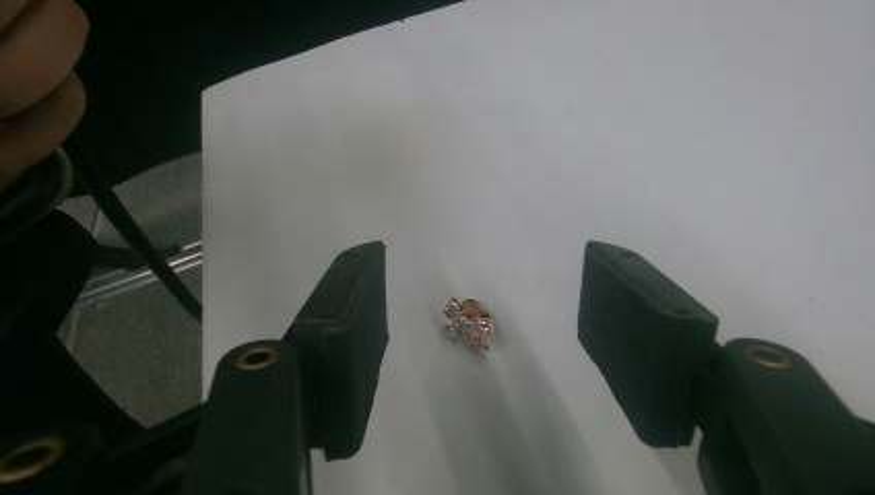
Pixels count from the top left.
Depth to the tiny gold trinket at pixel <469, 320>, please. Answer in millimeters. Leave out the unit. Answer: 135
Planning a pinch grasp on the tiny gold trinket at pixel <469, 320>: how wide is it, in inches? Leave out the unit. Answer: 0.7
